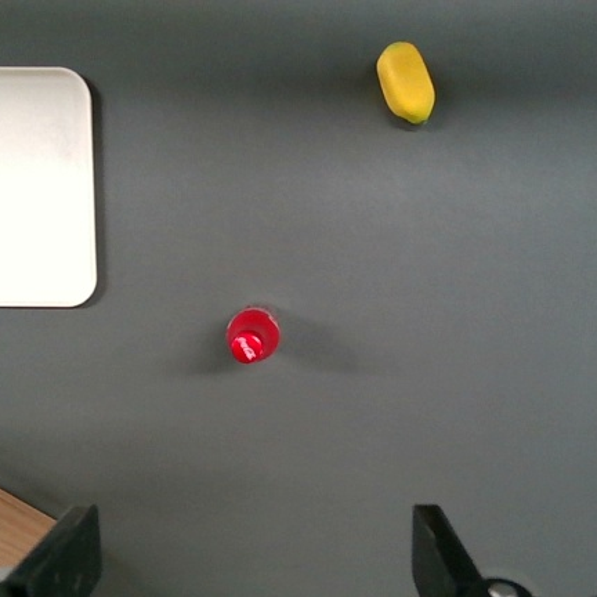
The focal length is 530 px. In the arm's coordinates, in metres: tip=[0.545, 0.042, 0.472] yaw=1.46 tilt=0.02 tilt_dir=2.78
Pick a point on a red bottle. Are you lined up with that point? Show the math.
Red bottle: pixel (252, 336)
Where the gripper would land: (274, 349)
Offset right in the image ≈ -0.017 m
Offset up in the image ≈ 0.017 m
Image right, in the arm's axes = (cos(yaw), sin(yaw)) = (cos(1.46), sin(1.46)) = (0.111, 0.994)
Image up, in the arm's axes = (-sin(yaw), cos(yaw)) = (-0.994, 0.111)
Move = offset right × image right + offset up × image up = -0.017 × (0.111, 0.994) + 0.017 × (-0.994, 0.111) = (-0.019, -0.015) m
Target = tip + move = (0.545, 0.042) + (-0.019, -0.015) = (0.526, 0.027) m
Distance to move = √((-0.019)² + (-0.015)²) = 0.024 m
Lined up (within 0.02 m)? 0.024 ≥ 0.02, so no
